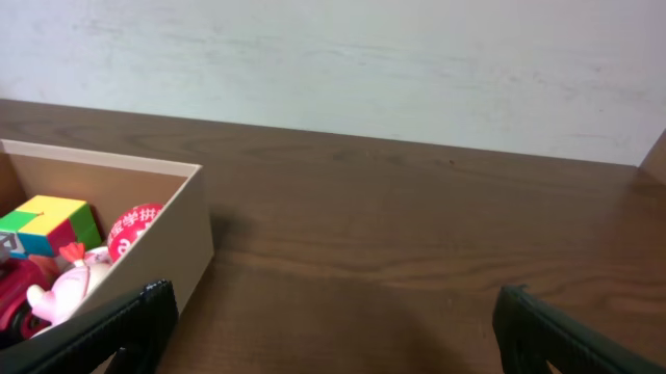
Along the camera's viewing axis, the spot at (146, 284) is 0.22m out.
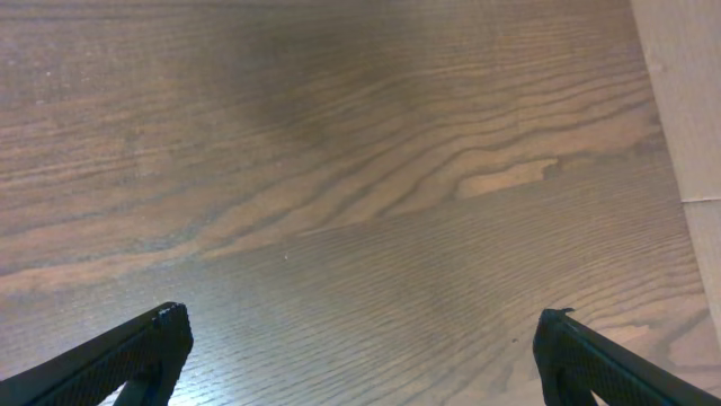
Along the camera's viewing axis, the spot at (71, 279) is 0.26m out.
